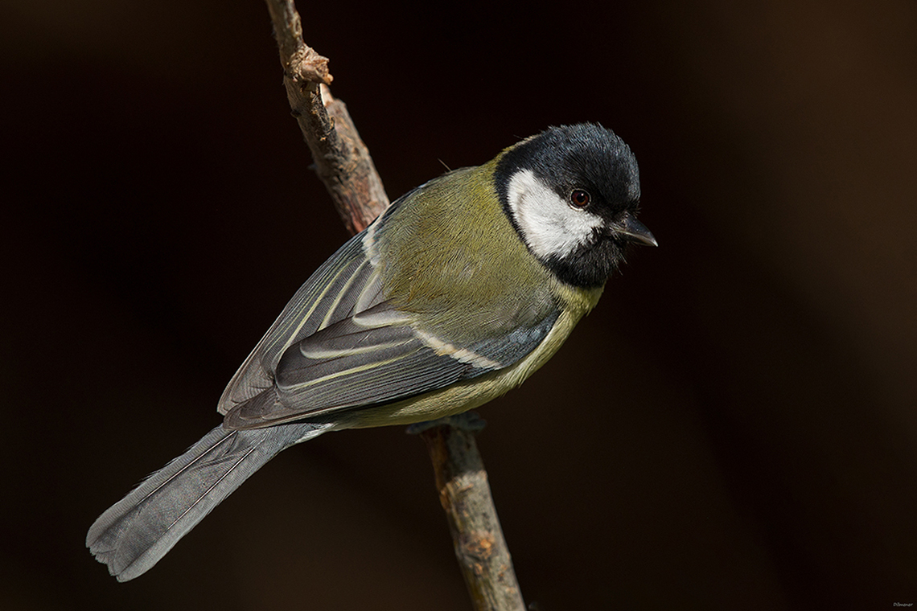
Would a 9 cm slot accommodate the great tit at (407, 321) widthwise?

Yes

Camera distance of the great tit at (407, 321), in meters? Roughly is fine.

Somewhere near 0.17 m.

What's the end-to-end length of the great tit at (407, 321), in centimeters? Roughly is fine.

Around 13 cm, longest side.

